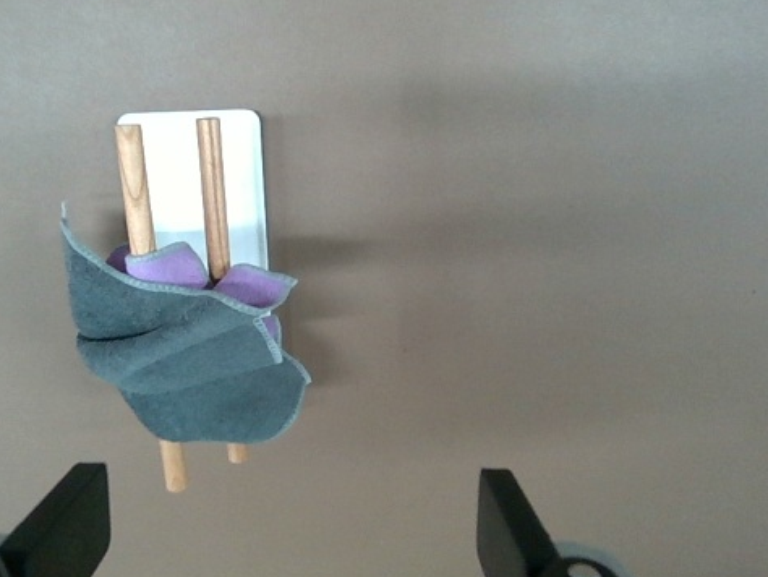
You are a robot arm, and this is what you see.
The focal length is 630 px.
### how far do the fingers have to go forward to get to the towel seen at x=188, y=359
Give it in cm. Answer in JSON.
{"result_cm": 21.3}

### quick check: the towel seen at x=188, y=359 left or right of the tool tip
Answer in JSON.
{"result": "left"}

